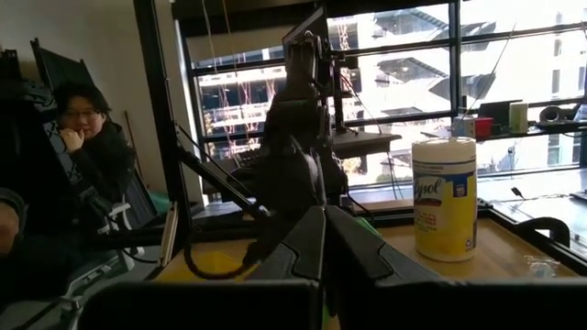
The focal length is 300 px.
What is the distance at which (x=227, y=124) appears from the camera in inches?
135.82

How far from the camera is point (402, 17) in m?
3.211

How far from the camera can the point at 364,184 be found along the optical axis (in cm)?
342.3

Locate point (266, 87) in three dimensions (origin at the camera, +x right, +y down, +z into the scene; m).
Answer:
(-0.367, -0.861, 3.324)

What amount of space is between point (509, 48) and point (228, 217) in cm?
371.3

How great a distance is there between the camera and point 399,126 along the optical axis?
11.276 ft

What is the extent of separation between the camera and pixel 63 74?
230.8 cm

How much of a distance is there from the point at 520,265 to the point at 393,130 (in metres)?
3.103

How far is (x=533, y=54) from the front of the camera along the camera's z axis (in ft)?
10.443

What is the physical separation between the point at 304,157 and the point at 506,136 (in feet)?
7.453

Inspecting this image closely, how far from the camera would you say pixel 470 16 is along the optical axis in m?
3.161

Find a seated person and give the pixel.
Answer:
(87,157)

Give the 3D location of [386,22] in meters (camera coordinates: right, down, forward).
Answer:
(0.955, -1.554, 3.231)

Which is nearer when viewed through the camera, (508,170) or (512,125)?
(512,125)

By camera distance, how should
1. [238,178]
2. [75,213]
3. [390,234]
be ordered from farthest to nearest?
[238,178], [75,213], [390,234]

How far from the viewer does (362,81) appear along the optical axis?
3.393m

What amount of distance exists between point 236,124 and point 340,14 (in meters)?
1.665

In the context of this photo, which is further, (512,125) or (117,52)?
(117,52)
